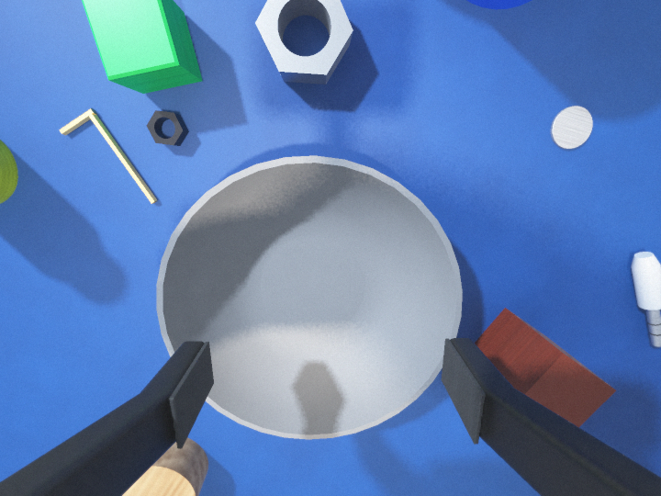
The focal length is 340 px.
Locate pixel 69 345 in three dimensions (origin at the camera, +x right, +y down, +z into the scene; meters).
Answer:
(-0.164, 0.061, 0.210)

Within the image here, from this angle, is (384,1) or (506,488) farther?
(506,488)

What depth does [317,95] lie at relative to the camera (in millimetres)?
178

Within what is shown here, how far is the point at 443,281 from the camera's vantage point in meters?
0.171

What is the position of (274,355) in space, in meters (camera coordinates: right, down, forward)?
(-0.034, 0.065, 0.205)

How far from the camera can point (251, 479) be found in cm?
24.0

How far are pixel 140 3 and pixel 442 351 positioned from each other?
8.26 inches

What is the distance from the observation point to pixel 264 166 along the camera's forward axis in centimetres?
14.8

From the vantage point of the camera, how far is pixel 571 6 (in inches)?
6.75

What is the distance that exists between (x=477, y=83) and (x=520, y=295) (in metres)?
0.128

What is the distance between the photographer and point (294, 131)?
18.3 cm

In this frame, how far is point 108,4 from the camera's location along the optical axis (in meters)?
0.138

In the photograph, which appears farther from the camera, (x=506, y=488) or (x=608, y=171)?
(x=506, y=488)

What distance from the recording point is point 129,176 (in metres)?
0.186

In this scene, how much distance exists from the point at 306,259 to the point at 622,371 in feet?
0.743

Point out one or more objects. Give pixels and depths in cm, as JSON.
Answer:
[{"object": "cube", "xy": [143, 43], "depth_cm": 14.2}, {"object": "bowl", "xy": [311, 296], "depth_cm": 20.2}, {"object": "cylinder", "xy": [174, 473], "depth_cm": 20.6}, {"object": "nut", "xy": [157, 126], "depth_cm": 17.5}, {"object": "coin", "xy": [571, 127], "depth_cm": 18.4}, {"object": "block", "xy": [543, 368], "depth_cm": 16.5}]

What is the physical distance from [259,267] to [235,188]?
0.057 m

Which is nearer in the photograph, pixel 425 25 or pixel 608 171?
pixel 425 25
